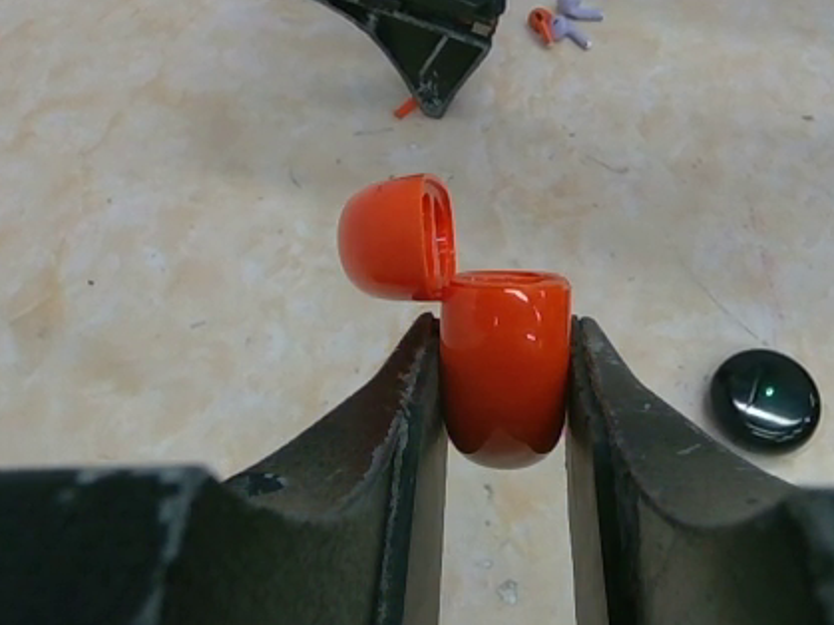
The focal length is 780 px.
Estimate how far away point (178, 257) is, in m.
0.43
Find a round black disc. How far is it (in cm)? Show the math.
Position in the image: (763, 397)
Endpoints: (709, 401), (819, 401)
Apparent span = 819 - 709 = 110 px
Actual span ≈ 4.7 cm
Depth = focal length × actual span / apparent span = 780 × 4.7 / 110 = 33.3 cm
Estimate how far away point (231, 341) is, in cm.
39.5
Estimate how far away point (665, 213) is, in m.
0.43
